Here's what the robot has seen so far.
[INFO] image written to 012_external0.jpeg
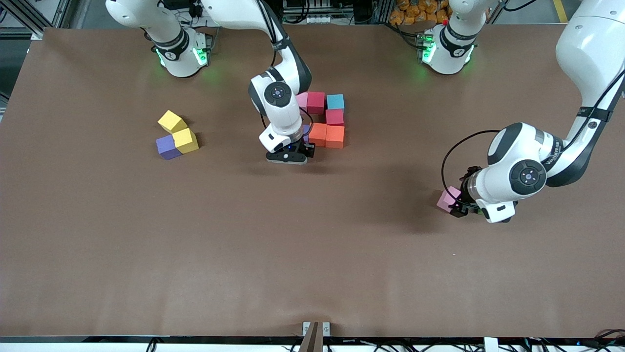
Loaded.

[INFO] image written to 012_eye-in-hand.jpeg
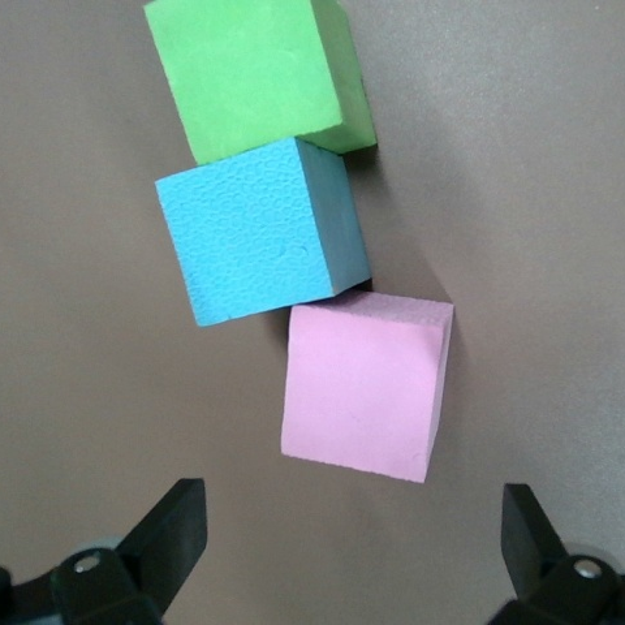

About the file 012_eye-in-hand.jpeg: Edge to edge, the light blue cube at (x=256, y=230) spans 5.8 cm.
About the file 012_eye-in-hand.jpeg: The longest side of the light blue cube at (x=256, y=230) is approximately 8.1 cm.
